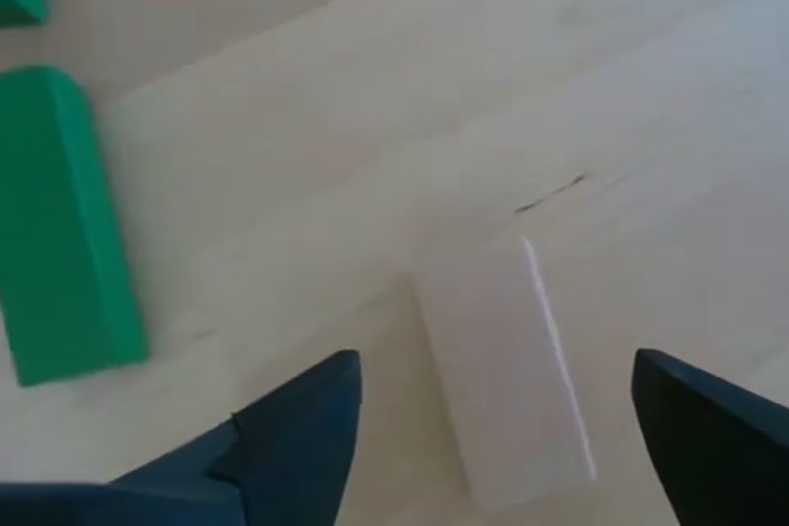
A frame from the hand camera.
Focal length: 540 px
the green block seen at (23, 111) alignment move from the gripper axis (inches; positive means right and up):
(-4.4, 2.0)
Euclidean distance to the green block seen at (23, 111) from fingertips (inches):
5.0
